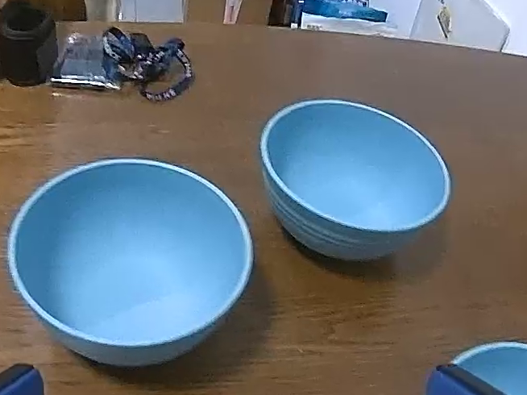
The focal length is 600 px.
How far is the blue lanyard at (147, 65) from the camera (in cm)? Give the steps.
True size ≈ 8.7 cm
Edge pixels: (114, 60), (194, 74)
Size in the image = √((194 − 114)² + (74 − 60)²) = 81 px
Depth = focal length × true size ÷ size in the image = 600 × 8.7 ÷ 81 = 64.4 cm
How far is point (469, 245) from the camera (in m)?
0.517
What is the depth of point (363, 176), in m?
0.520
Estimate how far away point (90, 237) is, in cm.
42.2
